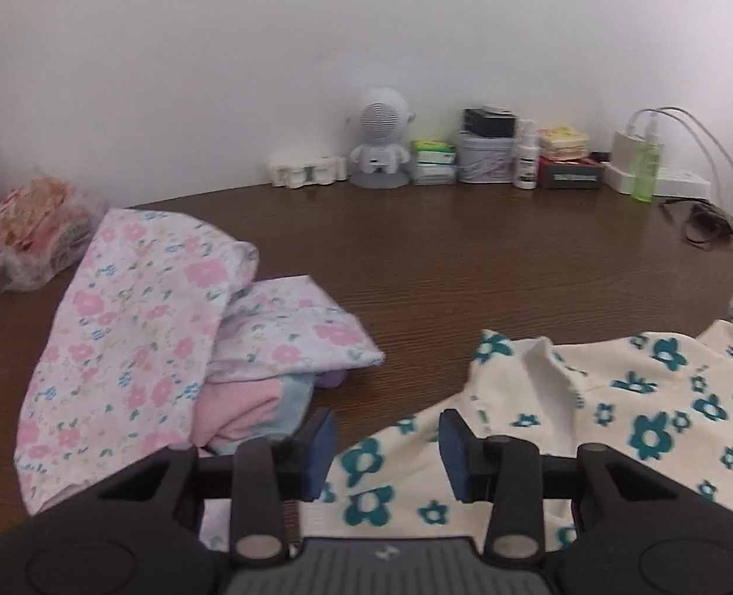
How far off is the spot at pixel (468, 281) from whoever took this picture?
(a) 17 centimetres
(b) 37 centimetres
b

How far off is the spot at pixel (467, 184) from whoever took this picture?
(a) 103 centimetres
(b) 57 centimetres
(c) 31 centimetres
b

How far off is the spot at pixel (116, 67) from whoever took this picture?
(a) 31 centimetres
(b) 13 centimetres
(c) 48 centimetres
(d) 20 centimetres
c

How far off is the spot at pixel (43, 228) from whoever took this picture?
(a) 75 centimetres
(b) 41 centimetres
b

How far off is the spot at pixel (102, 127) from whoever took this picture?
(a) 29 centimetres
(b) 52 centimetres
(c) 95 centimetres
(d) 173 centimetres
b

